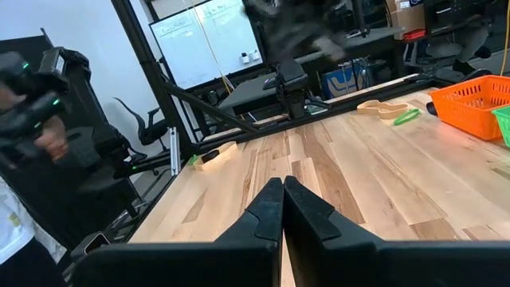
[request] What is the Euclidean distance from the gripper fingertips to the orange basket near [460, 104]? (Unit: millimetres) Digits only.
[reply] 449
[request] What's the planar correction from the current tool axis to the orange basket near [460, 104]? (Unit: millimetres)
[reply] right by 315, down by 31
